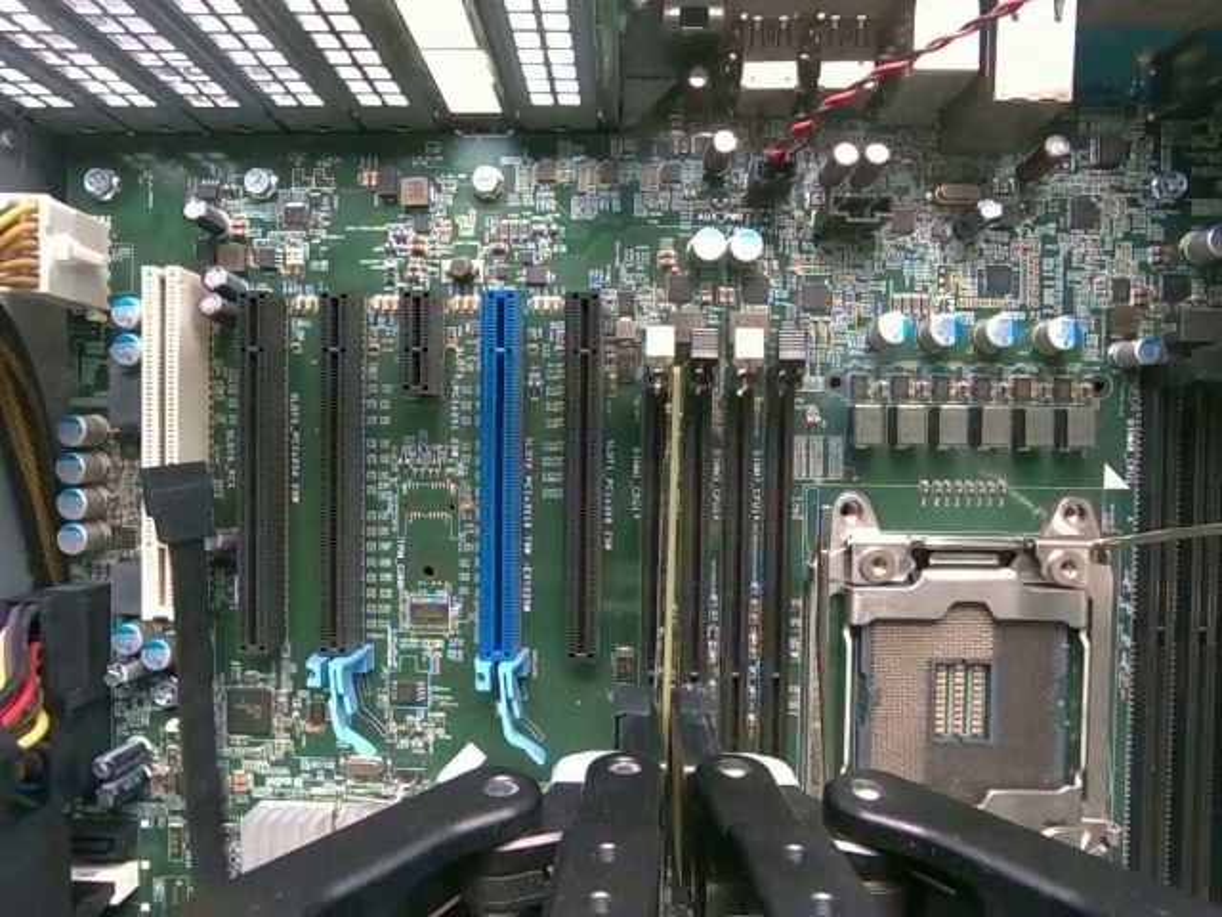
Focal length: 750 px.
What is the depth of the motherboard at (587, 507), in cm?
18.9
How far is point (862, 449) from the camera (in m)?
0.190
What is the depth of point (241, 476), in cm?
18.8
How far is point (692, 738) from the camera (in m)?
0.126
